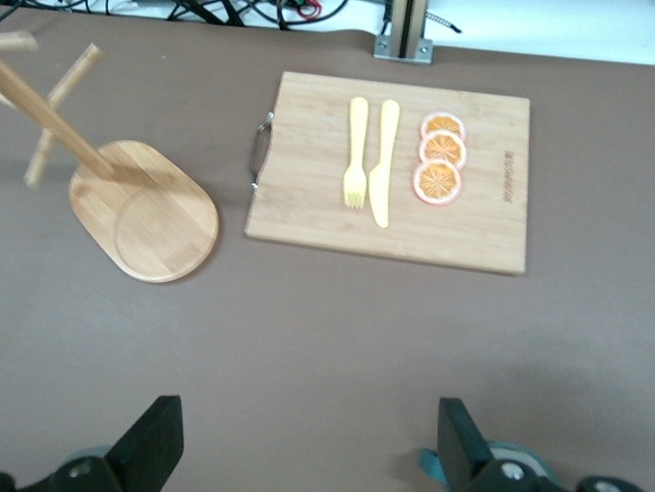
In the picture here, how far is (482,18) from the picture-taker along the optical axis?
2.108 ft

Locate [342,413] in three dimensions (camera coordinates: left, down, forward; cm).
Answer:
(-1.6, 18.1, 46.5)

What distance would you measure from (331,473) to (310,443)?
37 mm

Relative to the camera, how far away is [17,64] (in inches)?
25.47

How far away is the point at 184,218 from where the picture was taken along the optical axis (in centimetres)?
54.3

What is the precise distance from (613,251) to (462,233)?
184 mm

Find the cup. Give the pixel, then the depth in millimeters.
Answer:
(429,465), 438 millimeters

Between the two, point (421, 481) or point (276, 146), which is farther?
point (276, 146)

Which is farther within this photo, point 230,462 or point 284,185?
point 284,185

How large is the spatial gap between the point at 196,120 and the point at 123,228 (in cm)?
17.6

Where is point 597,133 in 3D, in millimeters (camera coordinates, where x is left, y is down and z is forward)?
(-353, -148, 561)

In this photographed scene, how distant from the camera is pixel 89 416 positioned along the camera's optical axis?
478mm

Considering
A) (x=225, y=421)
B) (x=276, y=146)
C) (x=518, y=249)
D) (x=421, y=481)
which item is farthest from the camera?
(x=276, y=146)

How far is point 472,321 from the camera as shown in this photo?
0.49m

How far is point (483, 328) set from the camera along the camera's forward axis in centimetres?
48.7

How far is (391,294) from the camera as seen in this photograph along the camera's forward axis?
50.5cm

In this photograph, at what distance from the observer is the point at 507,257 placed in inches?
19.67

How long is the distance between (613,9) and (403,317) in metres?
0.56
